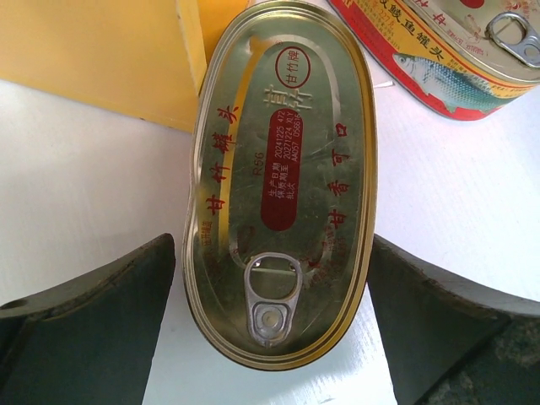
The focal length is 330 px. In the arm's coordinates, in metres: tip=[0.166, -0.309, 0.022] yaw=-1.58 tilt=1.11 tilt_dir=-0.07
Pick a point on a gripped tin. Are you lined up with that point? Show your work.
Gripped tin: at (280, 224)
Going straight down, the gripper lands at: (267, 244)
Offset right in the picture: about 0.002 m
Offset up in the picture: about 0.005 m
Picture right, in the arm's axes = (cos(yaw), sin(yaw)) = (cos(-1.58), sin(-1.58)) = (-0.009, -1.000)
Picture up, in the arm's axes = (-sin(yaw), cos(yaw)) = (1.000, -0.009)
Move = offset right * picture right + offset up * picture up = 0.002 * (-0.009, -1.000) + 0.005 * (1.000, -0.009) = (0.005, -0.002) m
New position = tip + move = (0.166, -0.309) + (0.005, -0.002) = (0.171, -0.311) m
Distance to move = sqrt(0.005^2 + (-0.002)^2) = 0.005 m
Lined up (within 0.02 m)? 0.005 < 0.02, so yes
